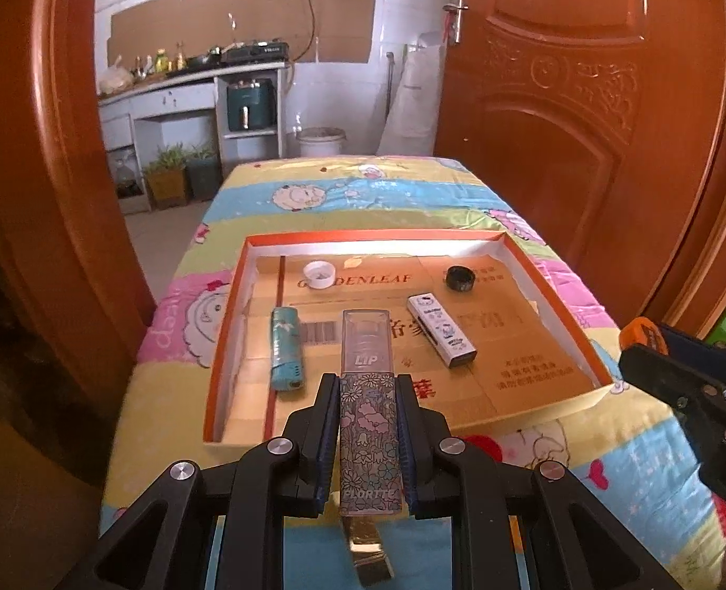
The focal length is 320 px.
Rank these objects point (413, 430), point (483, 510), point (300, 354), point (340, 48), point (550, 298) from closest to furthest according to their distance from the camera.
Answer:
point (483, 510) → point (413, 430) → point (300, 354) → point (550, 298) → point (340, 48)

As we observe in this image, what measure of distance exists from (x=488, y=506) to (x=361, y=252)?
31.4 centimetres

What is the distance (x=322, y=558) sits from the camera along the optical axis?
0.14 metres

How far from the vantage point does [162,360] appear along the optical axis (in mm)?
235

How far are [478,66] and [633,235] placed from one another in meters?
0.63

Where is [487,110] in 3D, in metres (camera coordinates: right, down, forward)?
(0.349, -0.524, 0.767)

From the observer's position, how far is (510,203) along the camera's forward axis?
79.8cm

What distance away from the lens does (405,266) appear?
346mm

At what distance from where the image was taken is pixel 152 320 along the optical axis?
0.28 meters

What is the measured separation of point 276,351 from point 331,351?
44mm

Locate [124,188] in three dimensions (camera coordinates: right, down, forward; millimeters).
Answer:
(-1461, -651, 1514)

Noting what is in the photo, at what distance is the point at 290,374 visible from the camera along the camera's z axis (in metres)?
0.22

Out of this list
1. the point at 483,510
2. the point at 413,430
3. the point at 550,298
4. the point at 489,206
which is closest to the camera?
the point at 483,510

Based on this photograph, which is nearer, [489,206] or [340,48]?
[489,206]

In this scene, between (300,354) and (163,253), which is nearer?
(300,354)

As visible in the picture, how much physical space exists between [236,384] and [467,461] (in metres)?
0.19

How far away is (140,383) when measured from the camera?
0.22 m

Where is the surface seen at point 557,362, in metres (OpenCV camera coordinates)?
(0.170, 0.059, 0.244)

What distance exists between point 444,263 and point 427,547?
0.28m

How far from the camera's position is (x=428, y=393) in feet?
0.72

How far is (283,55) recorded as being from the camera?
121.9 cm

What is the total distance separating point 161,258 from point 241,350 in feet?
4.27
